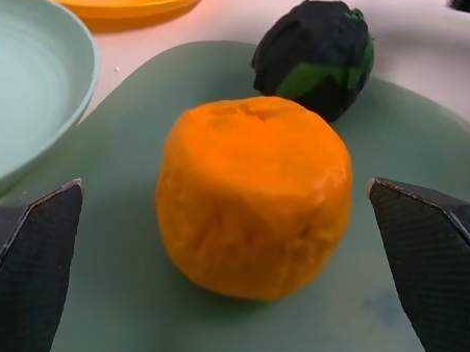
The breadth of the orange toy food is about 6.1 cm.
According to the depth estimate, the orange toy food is 11.2 cm from the camera.
